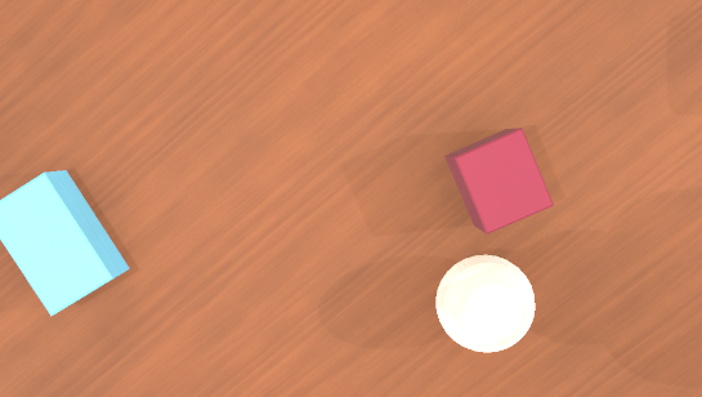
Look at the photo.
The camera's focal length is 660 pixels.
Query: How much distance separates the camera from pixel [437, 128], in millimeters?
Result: ~287 mm
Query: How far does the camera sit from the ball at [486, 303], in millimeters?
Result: ~254 mm
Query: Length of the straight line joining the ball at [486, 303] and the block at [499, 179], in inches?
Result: ~1.9 in
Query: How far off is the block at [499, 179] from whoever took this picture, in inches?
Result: ~10.2 in
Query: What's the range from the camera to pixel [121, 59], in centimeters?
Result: ~28.4 cm
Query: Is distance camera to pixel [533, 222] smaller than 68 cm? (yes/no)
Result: yes
